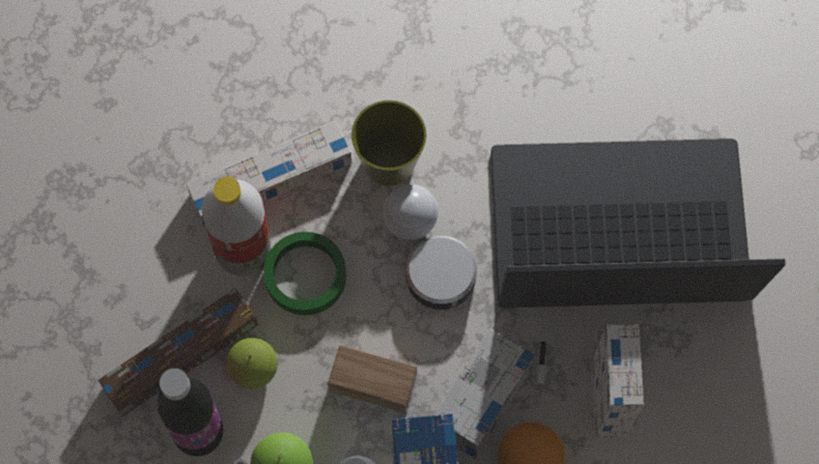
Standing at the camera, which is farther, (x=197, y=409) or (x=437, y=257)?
(x=437, y=257)

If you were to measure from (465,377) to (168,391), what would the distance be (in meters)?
0.357

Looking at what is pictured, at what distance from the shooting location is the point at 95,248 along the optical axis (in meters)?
2.178

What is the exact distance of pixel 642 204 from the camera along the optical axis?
218.4 cm

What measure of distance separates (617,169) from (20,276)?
0.738 meters

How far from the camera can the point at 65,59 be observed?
226.0 cm

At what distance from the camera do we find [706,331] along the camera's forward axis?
2.146 metres

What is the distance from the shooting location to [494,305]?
7.071 feet

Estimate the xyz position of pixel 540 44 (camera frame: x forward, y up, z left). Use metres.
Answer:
(2.268, 0.237, -0.166)

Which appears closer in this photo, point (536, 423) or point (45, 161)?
point (536, 423)

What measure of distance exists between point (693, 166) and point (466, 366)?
0.397 meters

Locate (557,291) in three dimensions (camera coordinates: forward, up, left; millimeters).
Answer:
(2066, -68, -171)

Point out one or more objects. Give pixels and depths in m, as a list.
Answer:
- ball [410,212]: 2.125 m
- plug [541,365]: 2.119 m

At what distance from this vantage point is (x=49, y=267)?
7.118 feet

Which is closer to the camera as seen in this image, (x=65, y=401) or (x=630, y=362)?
(x=630, y=362)

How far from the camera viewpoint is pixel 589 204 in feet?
7.170

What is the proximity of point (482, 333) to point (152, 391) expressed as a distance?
39.6cm

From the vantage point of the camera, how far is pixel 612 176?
219.7 centimetres
